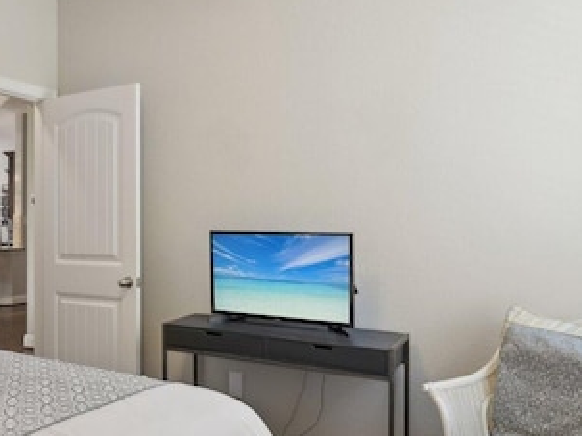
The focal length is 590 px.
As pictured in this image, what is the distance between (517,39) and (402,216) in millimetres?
887

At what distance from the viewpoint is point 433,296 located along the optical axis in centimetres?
286

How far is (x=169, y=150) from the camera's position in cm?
336

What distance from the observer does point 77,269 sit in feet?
10.9

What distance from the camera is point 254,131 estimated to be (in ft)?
10.4

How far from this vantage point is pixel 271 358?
2709 mm

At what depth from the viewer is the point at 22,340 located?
539cm

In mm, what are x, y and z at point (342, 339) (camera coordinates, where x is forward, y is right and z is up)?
(2676, 211, -538)

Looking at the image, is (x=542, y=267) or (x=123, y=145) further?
(x=123, y=145)

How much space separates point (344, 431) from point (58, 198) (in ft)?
6.84

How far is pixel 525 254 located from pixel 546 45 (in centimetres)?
88

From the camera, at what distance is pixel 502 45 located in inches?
110

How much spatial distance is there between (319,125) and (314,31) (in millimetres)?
481

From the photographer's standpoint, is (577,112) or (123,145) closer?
(577,112)

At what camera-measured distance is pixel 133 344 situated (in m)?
3.17

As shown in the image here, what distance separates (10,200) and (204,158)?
18.7 feet

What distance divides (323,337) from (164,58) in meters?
1.84

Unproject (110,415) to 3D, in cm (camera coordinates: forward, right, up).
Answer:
(152, -49, -54)

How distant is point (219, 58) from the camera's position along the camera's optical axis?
324 cm

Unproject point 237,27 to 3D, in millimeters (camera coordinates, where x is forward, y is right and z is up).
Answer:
(3209, -308, 1033)
